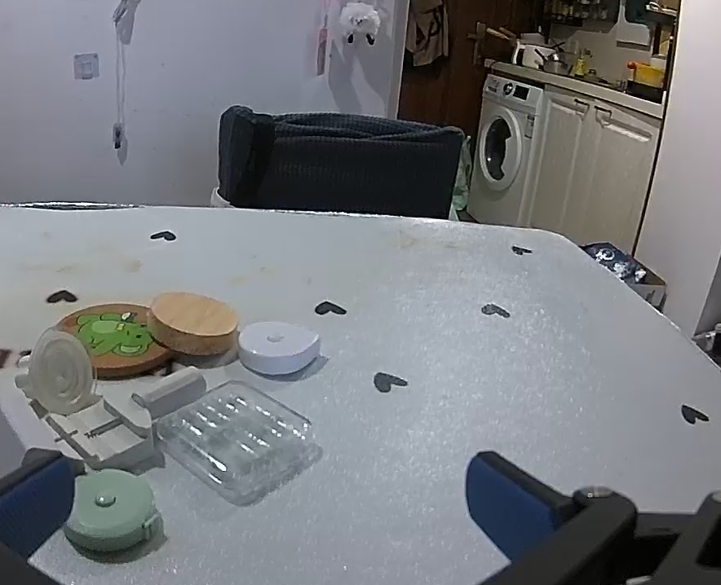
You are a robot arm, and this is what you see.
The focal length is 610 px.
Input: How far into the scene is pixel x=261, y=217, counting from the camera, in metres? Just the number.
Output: 0.716
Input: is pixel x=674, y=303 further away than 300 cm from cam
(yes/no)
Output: No
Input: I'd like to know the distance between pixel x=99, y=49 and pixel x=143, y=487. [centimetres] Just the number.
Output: 114.4
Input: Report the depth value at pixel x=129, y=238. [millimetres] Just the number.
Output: 614
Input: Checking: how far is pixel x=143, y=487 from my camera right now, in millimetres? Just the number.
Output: 284
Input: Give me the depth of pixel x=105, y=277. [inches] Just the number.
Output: 20.7
